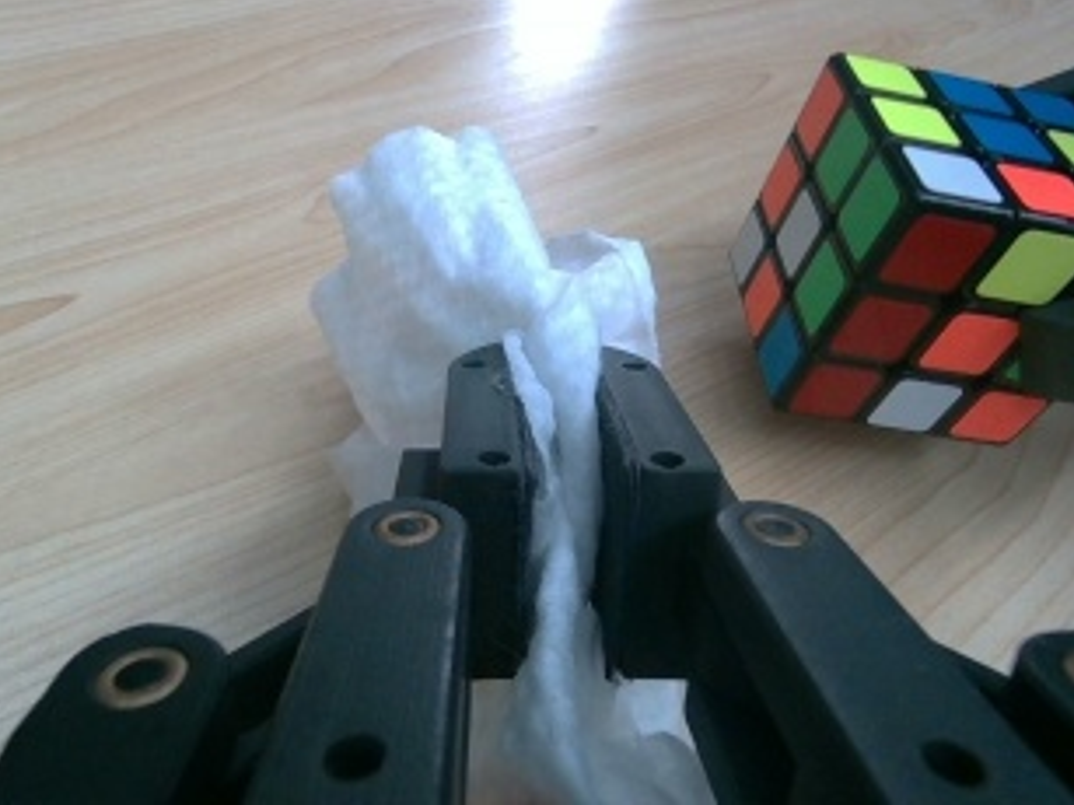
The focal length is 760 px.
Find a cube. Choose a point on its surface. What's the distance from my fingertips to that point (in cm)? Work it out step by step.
Where the fingertips would meet: pixel (540, 436), depth ≈ 11.4 cm
Cube: pixel (942, 243), depth ≈ 12.9 cm
Ahead = object depth - fingertip depth = 12.9 - 11.4 = 1.5 cm
Right of the fingertips ≈ 7.0 cm
Down from the fingertips ≈ -3.2 cm
Straight-line distance = √(ahead² + right² + down²) = √(1.5² + 7.0² + (-3.2)²) = 7.8 cm
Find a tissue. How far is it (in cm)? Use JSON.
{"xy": [470, 264], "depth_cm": 10.9}
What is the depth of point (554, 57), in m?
0.291
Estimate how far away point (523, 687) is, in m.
0.081
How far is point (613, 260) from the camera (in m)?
0.126
